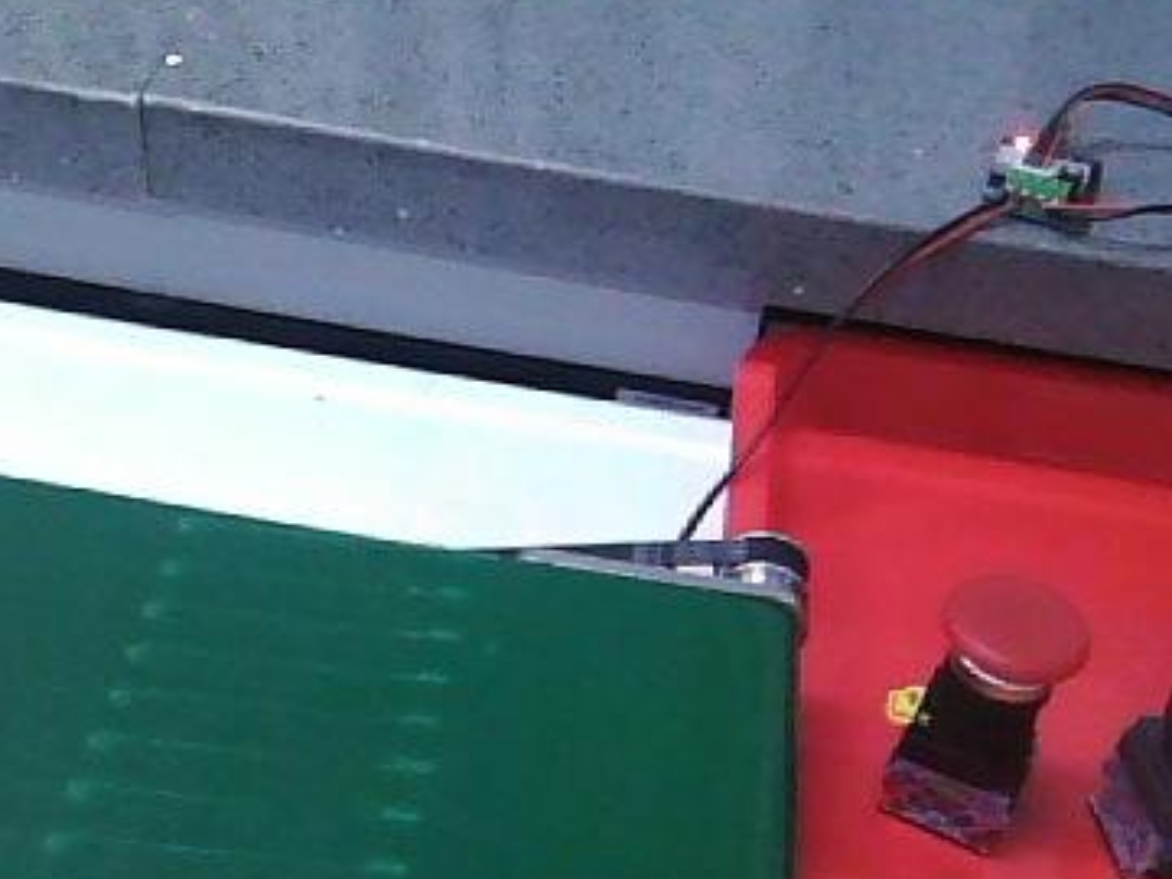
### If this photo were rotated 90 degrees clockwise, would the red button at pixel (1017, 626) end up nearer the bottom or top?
bottom

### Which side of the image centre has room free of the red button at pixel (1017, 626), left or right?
left

